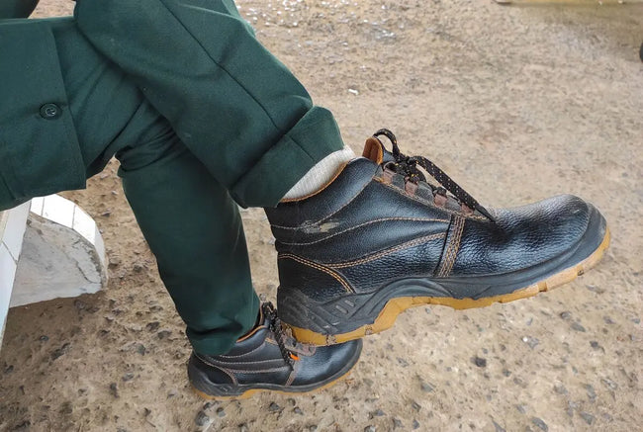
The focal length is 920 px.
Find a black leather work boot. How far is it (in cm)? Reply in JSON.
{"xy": [417, 248], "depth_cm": 84.2}
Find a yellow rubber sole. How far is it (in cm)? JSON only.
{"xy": [454, 303], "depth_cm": 86.6}
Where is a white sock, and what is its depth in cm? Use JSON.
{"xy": [320, 174], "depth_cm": 81.0}
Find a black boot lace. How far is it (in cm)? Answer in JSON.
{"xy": [432, 171], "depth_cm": 86.1}
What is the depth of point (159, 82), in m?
0.730
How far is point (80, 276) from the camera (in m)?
1.077
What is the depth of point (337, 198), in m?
0.809
